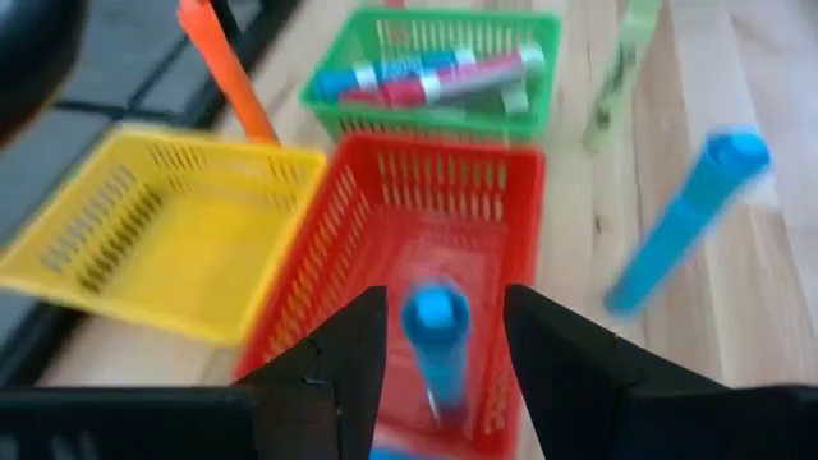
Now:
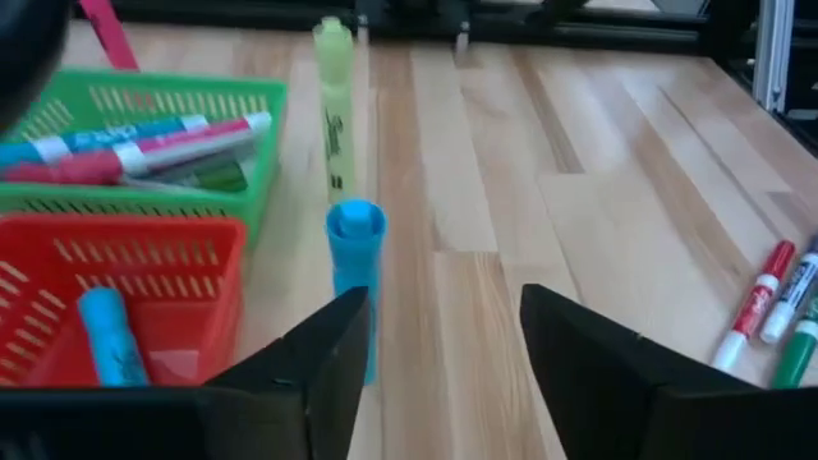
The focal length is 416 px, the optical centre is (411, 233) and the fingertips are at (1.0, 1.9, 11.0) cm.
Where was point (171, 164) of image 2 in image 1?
[463, 93]
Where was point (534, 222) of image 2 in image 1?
out of view
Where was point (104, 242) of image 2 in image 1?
[415, 160]
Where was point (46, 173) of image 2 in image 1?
[366, 97]
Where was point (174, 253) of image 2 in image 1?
[468, 174]
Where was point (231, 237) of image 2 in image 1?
[532, 164]
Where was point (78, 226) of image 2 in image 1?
[401, 145]
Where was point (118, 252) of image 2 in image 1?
[422, 169]
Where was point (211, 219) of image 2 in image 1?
[512, 145]
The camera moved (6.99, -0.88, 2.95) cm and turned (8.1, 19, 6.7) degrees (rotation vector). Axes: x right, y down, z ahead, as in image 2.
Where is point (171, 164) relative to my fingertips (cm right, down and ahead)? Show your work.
Match in image 1: (463, 93)
Lens distortion: small
Corrected for the turn = (463, 93) rotated by (-8.1, -19, -6.7) degrees = (311, 157)
Disparity in x = 311 - 171 = 140 px
Pixels from centre = 311 - 411 = -100 px
Depth = (focal length × move right - pixels from centre × move ahead) / disparity = (416 × 6.99 - (-100) × 2.95) / 140 = (2907.84 - (-295)) / 140 = 3202.84 / 140 = 22.9 cm
Right of the camera ≈ -13.4 cm
Down from the camera ≈ -3.9 cm
Offset = (right, down, depth) - fingertips = (-13.4, -3.9, 22.9) - (1.0, 1.9, 11.0) = (-14.4, -5.8, 11.9) cm
Between the fingers? no
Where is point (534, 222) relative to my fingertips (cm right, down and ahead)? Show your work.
Match in image 1: out of view, so can't triangulate
Depth ≈ 29.2 cm
Right of the camera = (x - centre x) × depth / focal length = (534 - 411) × 29.2 / 416 = 8.6 cm
Down from the camera = (y - centre y) × depth / focal length = (222 - 233) × 29.2 / 416 = -0.8 cm
Offset = (right, down, depth) - fingertips = (8.6, -0.8, 29.2) - (1.0, 1.9, 11.0) = (7.6, -2.7, 18.2) cm
Between the fingers? no
